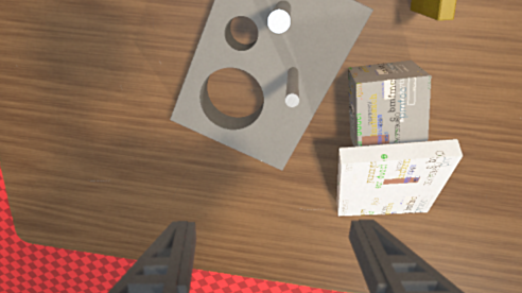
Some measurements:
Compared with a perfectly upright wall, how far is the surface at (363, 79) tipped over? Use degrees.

2

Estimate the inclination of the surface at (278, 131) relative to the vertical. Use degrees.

90

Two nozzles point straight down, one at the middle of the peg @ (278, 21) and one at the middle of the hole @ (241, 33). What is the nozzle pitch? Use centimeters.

3

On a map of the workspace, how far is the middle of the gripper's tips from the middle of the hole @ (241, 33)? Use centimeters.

4

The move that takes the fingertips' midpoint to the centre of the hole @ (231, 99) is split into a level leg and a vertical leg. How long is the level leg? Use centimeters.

5

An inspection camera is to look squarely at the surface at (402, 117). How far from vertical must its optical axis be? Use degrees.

0

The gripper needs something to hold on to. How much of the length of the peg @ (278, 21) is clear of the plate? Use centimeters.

7

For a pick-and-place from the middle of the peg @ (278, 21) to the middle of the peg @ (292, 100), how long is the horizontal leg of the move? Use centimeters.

5

